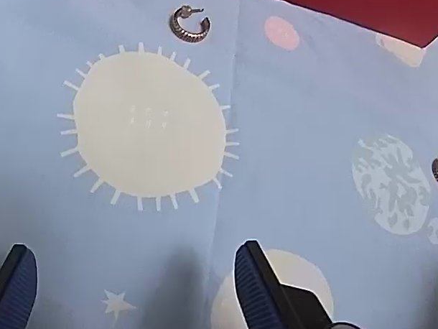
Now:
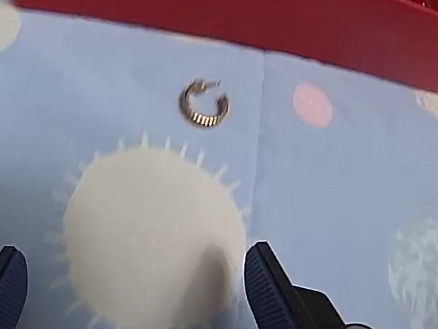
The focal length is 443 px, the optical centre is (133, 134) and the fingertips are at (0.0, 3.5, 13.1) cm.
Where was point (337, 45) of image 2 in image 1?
out of view
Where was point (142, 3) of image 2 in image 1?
out of view
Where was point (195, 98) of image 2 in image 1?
[183, 19]
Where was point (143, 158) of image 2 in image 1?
[140, 59]
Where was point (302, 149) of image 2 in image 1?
[272, 67]
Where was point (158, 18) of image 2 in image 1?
out of view
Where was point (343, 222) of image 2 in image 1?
[309, 126]
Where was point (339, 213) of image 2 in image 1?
[305, 119]
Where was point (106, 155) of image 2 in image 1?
[109, 56]
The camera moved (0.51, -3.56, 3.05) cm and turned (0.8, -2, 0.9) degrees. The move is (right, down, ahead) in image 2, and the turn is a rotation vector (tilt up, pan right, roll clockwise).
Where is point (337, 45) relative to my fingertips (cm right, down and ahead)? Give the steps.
Match in image 1: out of view, so can't triangulate
Depth by eye ≈ 17.2 cm
Right of the camera ≈ 8.7 cm
Down from the camera ≈ -3.8 cm
From the fingertips = (right, down, depth) − fingertips = (8.7, -3.8, 17.2) − (0.0, 3.5, 13.1) = (8.7, -7.3, 4.1) cm
Between the fingers? no
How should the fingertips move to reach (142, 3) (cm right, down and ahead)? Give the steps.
Match in image 1: out of view, so can't triangulate
Depth by eye ≈ 16.3 cm
Right of the camera ≈ 0.4 cm
Down from the camera ≈ -5.0 cm
From the fingertips = (right, down, depth) − fingertips = (0.4, -5.0, 16.3) − (0.0, 3.5, 13.1) = (0.4, -8.5, 3.2) cm
Between the fingers? no
